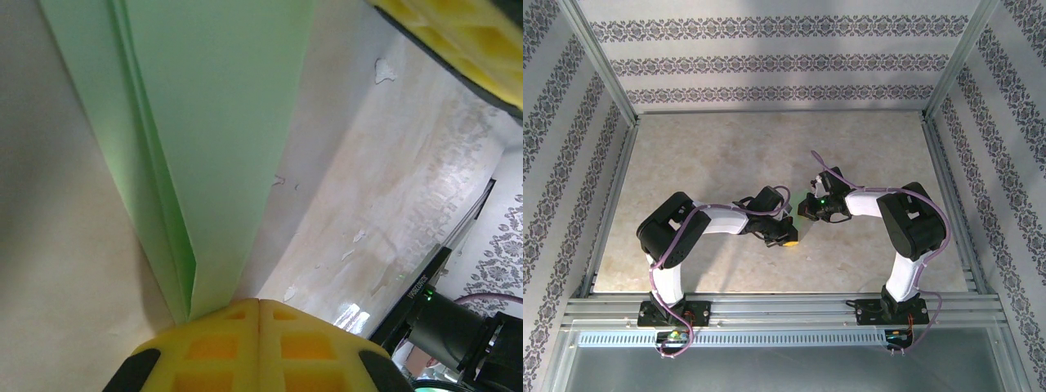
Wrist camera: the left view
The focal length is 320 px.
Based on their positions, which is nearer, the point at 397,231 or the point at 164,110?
the point at 164,110

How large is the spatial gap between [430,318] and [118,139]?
36.3 centimetres

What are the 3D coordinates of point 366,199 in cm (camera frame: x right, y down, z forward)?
(4.5, 0.0, 13.0)

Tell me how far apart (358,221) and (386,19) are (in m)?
0.079

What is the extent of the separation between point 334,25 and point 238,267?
0.060 metres

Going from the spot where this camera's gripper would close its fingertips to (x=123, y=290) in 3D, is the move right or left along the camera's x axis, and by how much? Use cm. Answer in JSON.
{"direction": "left", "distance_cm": 2.5}

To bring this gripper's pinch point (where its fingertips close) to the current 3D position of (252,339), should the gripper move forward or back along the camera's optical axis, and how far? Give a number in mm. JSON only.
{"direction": "back", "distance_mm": 25}

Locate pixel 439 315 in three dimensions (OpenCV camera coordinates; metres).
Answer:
(0.185, 0.118, 0.320)

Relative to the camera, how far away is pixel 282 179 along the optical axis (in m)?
0.081

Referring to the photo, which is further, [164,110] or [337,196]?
[337,196]

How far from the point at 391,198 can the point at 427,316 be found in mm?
235

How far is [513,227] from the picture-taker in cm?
52.9

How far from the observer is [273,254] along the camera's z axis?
0.307ft

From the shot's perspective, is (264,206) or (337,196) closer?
(264,206)

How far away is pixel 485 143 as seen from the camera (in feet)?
0.952

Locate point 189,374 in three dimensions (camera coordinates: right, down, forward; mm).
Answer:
(-12, 33, 59)

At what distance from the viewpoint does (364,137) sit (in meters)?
0.105

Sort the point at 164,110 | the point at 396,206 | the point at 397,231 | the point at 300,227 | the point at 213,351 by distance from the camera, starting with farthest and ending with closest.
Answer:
the point at 397,231 → the point at 396,206 → the point at 300,227 → the point at 213,351 → the point at 164,110

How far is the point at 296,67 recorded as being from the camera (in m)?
0.065

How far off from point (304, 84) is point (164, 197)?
4.0 centimetres

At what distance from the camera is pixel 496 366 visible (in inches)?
10.87

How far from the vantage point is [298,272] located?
0.113 metres

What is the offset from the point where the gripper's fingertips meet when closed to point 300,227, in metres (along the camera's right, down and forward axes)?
(0.013, -0.025, 0.005)

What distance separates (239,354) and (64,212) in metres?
0.042

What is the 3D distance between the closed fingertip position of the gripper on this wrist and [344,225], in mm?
51

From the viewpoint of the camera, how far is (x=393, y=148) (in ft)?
0.421

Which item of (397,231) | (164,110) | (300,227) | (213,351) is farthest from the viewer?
(397,231)
